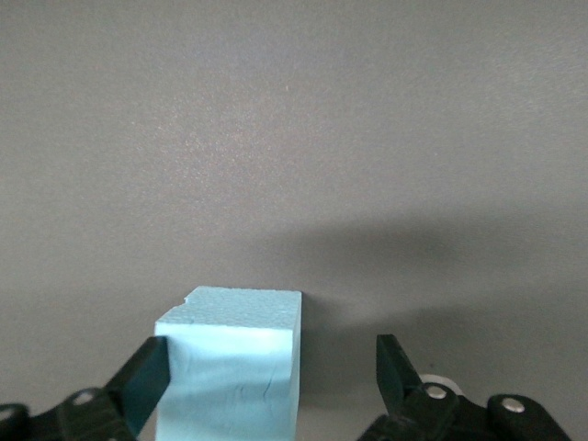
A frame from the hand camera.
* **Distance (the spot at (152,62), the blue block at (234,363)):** 0.16 m
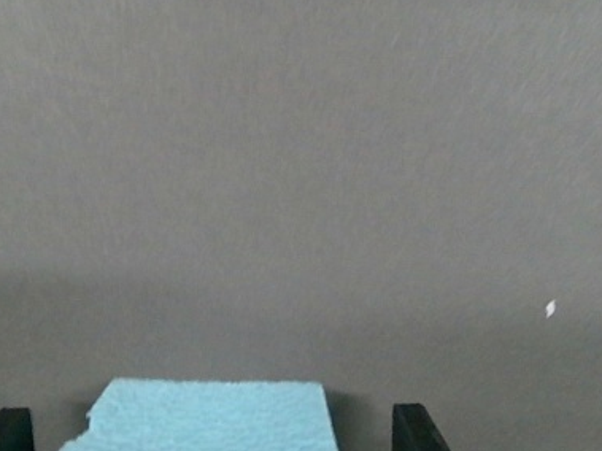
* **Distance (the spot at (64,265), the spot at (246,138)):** 0.06 m
